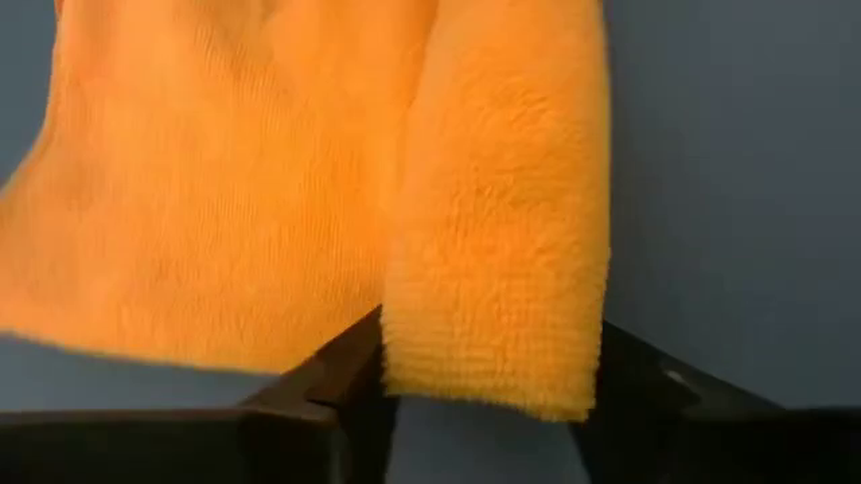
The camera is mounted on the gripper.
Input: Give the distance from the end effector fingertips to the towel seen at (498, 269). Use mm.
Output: 37
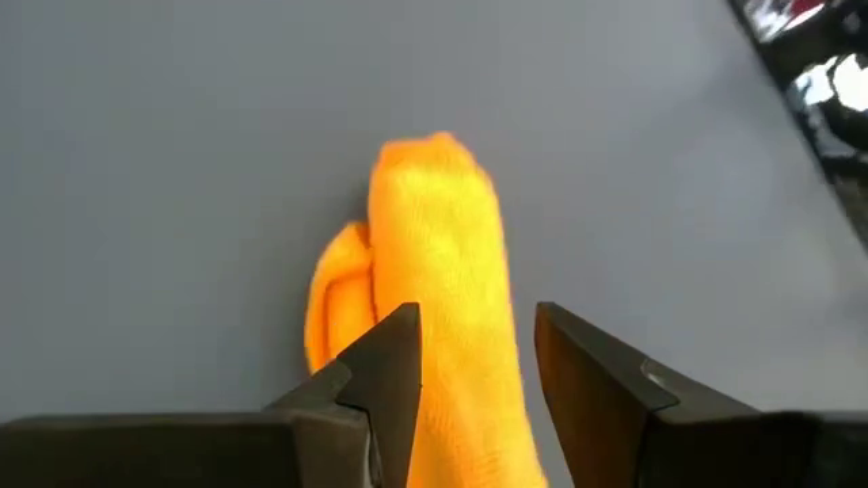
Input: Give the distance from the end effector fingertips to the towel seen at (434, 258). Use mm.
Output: 48
